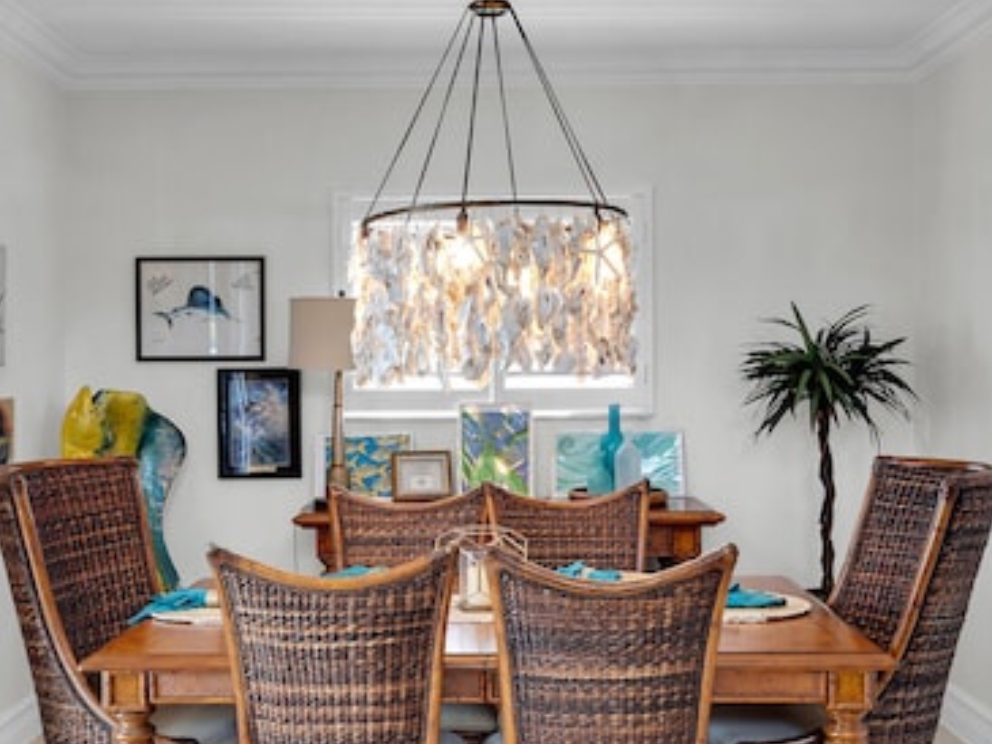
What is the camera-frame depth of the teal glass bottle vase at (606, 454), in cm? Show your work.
Opposite edges: (615, 403), (600, 493)
Actual size parallel to the image plane ~ 36.1 cm
Apparent size = sqrt((615 - 600)**2 + (493 - 403)**2) = 91 px
Focal length ~ 1340 px
Depth = focal length * actual size / apparent size = 1340 * 36.1 / 91 = 531.6 cm
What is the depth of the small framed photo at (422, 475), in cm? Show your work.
Opposite edges: (391, 475), (454, 475)
Actual size parallel to the image plane ~ 25.2 cm
Apparent size = 454 - 391 = 63 px
Depth = focal length * actual size / apparent size = 1340 * 25.2 / 63 = 536.0 cm
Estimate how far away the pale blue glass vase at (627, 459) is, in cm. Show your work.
Opposite edges: (624, 436), (630, 486)
Actual size parallel to the image plane ~ 19.3 cm
Apparent size = sqrt((630 - 624)**2 + (486 - 436)**2) = 50 px
Depth = focal length * actual size / apparent size = 1340 * 19.3 / 50 = 517.2 cm
